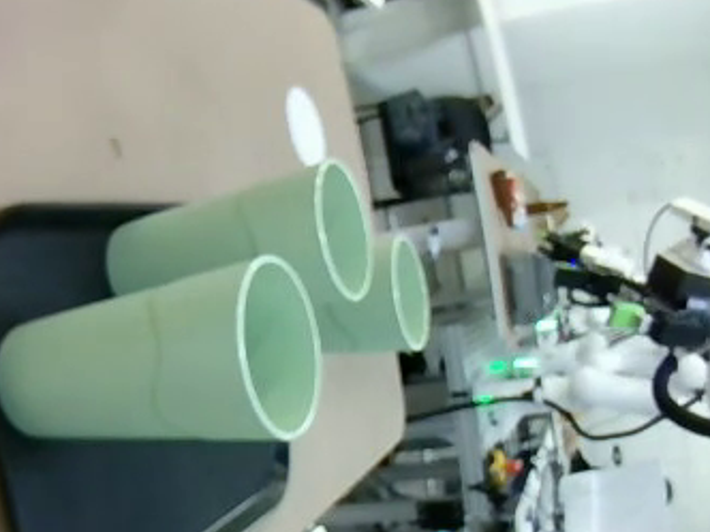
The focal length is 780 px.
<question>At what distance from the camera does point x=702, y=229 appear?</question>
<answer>76.3 centimetres</answer>
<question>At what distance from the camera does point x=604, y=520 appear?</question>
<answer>224.9 centimetres</answer>
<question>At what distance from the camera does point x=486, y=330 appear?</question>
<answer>226.6 centimetres</answer>
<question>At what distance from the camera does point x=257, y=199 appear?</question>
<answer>44.9 centimetres</answer>
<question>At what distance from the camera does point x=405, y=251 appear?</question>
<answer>59.3 centimetres</answer>
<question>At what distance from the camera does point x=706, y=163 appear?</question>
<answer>440.3 centimetres</answer>
